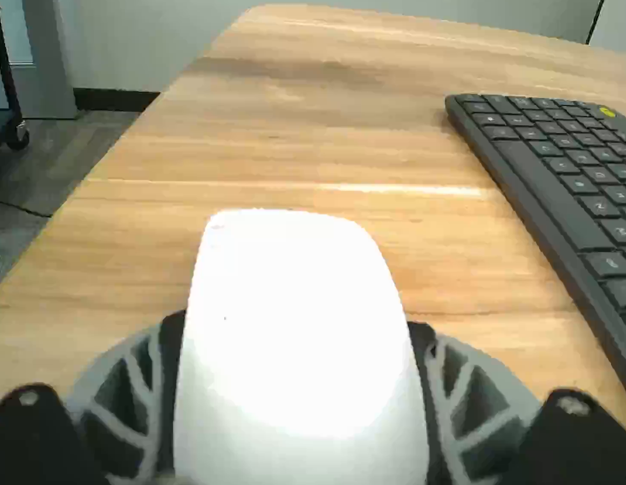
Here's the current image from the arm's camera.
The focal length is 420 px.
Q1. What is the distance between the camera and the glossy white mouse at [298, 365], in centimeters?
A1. 9.3

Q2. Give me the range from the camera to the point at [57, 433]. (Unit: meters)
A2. 0.064

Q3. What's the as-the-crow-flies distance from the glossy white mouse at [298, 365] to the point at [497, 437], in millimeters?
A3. 42

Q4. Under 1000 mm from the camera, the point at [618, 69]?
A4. Yes

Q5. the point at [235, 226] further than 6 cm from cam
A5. Yes

